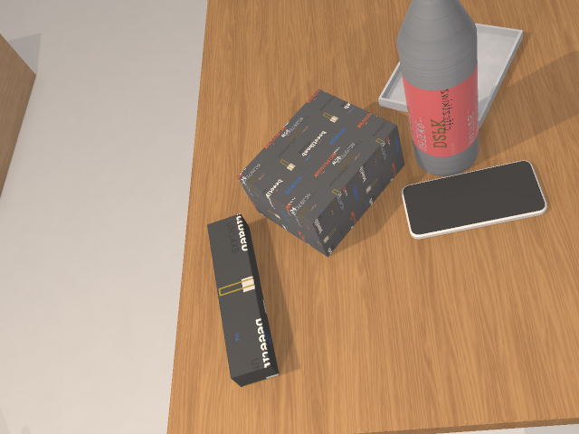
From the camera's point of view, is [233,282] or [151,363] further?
[151,363]

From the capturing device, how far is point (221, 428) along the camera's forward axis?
63.5cm

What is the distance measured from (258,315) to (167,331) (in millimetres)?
1036

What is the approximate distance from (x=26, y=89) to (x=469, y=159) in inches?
80.71

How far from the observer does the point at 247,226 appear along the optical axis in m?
0.746

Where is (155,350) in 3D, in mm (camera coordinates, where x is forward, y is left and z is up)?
(1605, 357, -355)

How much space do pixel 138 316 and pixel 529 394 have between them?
1.283m

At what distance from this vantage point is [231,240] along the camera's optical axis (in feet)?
2.341

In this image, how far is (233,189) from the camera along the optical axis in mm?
797

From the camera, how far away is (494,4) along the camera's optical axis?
84.4cm

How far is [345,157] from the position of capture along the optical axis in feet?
2.215

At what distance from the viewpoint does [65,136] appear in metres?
2.147

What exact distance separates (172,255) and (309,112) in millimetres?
1116

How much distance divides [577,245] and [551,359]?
0.129 meters

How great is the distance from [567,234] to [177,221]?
4.355ft

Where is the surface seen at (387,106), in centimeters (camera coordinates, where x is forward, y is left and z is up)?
(79.6, -12.9, 14.6)

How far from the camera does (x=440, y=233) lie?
0.678 meters

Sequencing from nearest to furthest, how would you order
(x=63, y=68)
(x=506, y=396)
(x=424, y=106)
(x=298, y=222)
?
(x=506, y=396)
(x=424, y=106)
(x=298, y=222)
(x=63, y=68)

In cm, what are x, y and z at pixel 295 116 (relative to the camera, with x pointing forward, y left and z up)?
(72.7, -0.7, 12.1)

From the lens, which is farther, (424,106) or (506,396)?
(424,106)

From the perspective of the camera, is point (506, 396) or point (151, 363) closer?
point (506, 396)

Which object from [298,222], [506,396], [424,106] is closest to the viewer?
[506,396]

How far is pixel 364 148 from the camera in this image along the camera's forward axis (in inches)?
26.55
